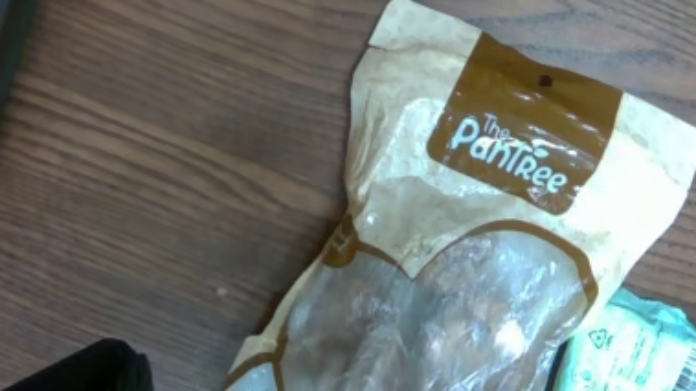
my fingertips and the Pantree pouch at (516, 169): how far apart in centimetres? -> 16.3 cm
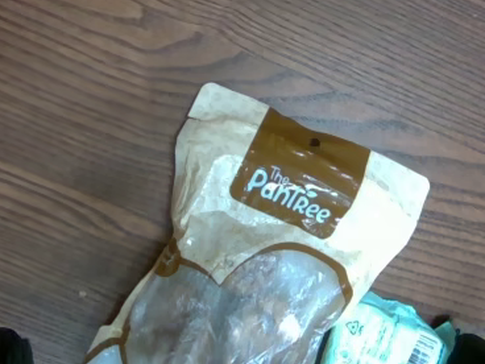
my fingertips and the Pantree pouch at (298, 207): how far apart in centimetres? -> 16.4 cm
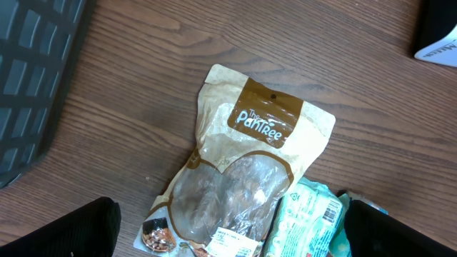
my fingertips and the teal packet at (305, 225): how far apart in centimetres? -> 21.2 cm
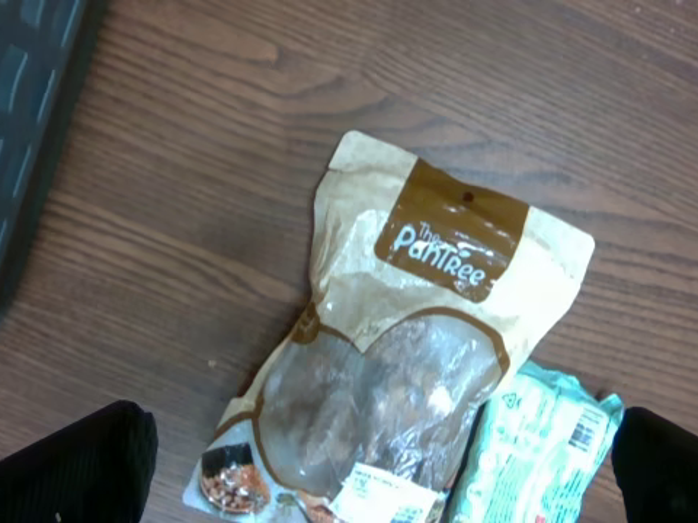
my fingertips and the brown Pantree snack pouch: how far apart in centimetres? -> 16.3 cm
